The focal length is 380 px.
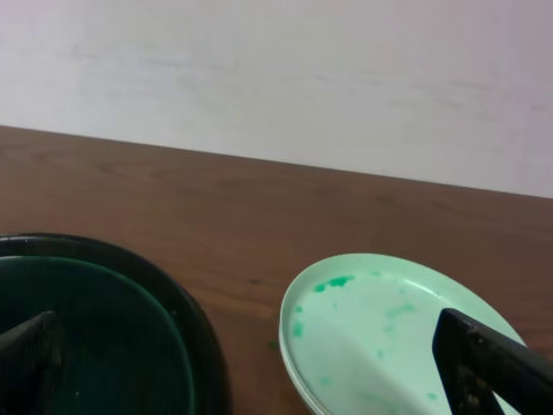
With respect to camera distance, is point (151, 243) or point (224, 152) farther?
point (224, 152)

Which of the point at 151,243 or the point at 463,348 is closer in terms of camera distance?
the point at 463,348

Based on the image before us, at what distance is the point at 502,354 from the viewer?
0.075m

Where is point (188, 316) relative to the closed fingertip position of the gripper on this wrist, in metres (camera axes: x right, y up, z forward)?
(-0.063, -0.054, 0.205)

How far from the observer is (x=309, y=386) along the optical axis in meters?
0.261

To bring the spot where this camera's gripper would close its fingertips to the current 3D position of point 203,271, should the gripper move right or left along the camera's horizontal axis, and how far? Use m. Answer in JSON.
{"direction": "left", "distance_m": 0.064}

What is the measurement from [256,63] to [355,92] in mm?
148

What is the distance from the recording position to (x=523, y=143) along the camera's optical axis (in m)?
0.551

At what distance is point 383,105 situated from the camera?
547mm

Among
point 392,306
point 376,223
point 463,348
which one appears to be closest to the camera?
point 463,348

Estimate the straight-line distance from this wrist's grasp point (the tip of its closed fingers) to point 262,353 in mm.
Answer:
212

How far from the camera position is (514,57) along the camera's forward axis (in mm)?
501

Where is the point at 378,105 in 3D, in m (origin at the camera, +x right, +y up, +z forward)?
(0.144, 0.146, 0.548)

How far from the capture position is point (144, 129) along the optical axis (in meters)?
0.614

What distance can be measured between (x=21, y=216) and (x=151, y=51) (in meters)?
0.306

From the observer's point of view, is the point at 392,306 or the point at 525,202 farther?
the point at 525,202

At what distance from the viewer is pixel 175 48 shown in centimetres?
54.6

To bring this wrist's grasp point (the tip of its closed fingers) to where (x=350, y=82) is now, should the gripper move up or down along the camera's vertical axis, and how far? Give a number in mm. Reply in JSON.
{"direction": "up", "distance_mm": 211}

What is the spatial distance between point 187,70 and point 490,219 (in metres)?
0.475

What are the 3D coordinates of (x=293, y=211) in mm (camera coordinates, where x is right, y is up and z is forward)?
(20, -5, 483)

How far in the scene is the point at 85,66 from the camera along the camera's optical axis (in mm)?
578

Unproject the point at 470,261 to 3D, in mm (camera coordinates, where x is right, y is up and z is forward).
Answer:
(212, -59, 431)

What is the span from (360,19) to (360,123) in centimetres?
14.1

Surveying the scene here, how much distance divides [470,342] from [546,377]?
18mm

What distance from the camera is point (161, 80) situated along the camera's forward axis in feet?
1.874

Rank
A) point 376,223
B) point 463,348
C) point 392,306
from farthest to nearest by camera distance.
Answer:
point 376,223, point 392,306, point 463,348

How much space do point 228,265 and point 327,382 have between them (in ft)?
0.504
